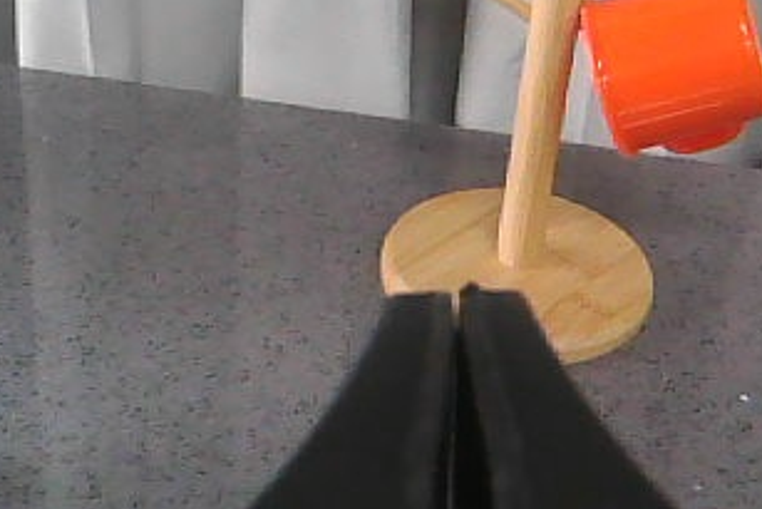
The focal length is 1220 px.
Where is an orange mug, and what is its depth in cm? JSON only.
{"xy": [676, 53], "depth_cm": 50.1}
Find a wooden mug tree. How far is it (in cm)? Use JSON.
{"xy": [517, 237], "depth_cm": 57.3}
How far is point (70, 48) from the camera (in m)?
0.729
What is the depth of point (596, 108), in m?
0.711
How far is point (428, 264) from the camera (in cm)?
57.3
